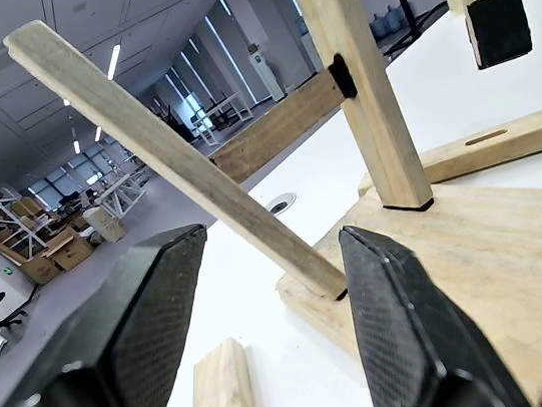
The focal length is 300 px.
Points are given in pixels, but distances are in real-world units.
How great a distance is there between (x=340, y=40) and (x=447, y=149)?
150 mm

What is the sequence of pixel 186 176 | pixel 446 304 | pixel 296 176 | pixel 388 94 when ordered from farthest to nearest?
pixel 296 176, pixel 388 94, pixel 186 176, pixel 446 304

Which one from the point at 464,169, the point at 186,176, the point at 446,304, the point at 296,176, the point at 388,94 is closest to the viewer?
the point at 446,304

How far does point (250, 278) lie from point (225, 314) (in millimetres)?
45

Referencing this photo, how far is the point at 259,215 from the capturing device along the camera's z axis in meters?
0.17

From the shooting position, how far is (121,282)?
64 mm

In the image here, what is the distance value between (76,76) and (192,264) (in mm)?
110

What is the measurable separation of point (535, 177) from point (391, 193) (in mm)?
101

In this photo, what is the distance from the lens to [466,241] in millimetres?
171

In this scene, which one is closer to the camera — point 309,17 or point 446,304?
point 446,304

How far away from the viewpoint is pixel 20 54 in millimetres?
136

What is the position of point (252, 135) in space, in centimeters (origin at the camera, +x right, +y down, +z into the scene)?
(-1.1, -4.0, 18.2)

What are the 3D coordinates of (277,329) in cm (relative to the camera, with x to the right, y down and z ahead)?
(0.5, 10.0, 23.6)

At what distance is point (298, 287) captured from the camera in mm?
223

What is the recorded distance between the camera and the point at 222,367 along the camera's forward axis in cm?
20.4

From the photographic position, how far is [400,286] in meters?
0.06

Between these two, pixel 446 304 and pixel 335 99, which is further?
pixel 335 99

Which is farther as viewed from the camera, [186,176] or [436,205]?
[436,205]

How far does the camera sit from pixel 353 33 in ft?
0.63

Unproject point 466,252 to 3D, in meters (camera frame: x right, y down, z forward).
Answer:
(0.109, 0.027, 0.165)

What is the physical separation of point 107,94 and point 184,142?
0.127 feet

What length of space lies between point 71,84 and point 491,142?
28.9 centimetres

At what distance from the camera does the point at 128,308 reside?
58mm
